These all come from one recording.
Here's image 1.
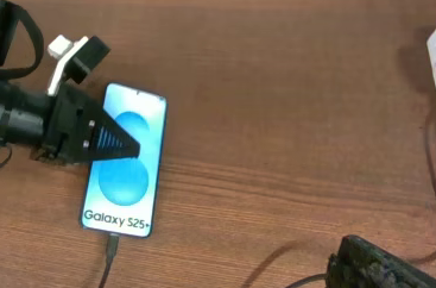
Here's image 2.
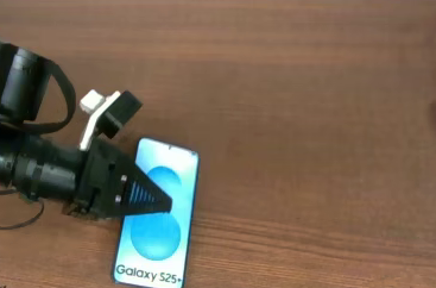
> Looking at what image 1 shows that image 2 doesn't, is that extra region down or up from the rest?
down
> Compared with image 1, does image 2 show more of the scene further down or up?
up
